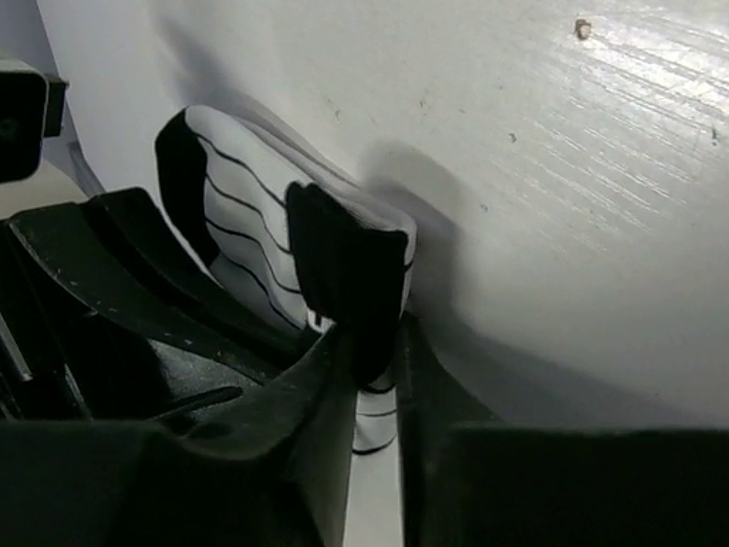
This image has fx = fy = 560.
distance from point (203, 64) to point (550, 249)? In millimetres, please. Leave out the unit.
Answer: 161
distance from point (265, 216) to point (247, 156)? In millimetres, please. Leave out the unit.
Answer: 20
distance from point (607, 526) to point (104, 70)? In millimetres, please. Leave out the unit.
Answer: 394
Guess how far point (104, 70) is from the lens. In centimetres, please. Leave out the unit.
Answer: 35.3
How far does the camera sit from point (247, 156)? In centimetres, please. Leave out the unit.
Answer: 18.0
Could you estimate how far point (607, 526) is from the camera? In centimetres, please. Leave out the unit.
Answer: 3.0
